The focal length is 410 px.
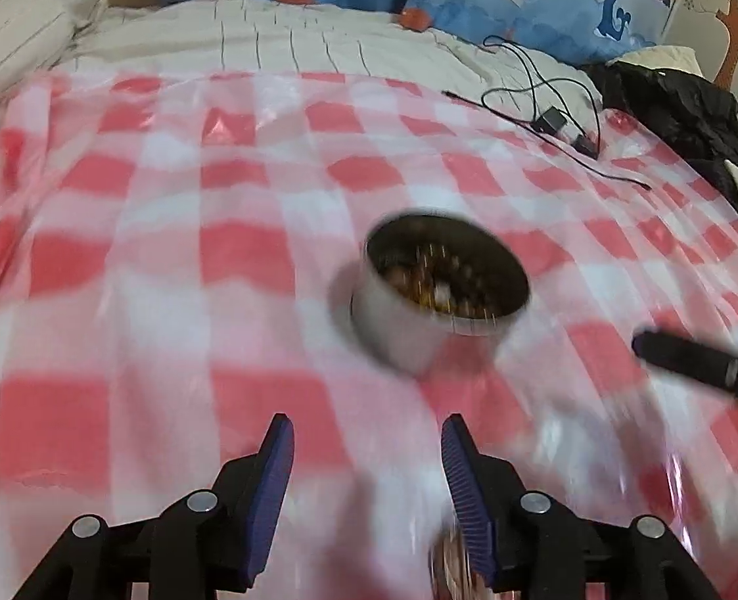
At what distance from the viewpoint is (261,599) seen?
0.346ft

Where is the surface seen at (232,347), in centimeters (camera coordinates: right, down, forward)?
(-6.0, 2.0, 17.1)

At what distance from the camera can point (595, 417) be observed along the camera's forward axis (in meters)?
0.207

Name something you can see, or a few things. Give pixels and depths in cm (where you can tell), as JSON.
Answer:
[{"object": "round metal tin", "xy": [443, 305]}, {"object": "red-and-white checked cloth", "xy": [117, 315], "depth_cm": 16.1}]

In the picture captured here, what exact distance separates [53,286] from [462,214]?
0.300 metres

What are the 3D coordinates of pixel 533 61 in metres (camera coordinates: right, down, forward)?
(0.376, -0.554, 0.762)

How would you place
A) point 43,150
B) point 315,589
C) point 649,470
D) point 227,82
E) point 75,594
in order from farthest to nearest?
point 227,82 → point 43,150 → point 649,470 → point 315,589 → point 75,594

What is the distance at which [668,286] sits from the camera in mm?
320

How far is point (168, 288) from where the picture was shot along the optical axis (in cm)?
18.5

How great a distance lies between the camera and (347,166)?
341 millimetres

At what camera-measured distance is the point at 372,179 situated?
32.9cm

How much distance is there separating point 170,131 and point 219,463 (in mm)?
326

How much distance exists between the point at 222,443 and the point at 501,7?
967 millimetres

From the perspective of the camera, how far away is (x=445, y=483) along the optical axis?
0.169m

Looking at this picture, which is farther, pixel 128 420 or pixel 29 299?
pixel 29 299

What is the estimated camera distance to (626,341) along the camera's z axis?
0.252 metres

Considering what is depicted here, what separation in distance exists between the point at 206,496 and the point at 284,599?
0.231 feet

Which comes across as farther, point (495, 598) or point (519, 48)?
point (519, 48)
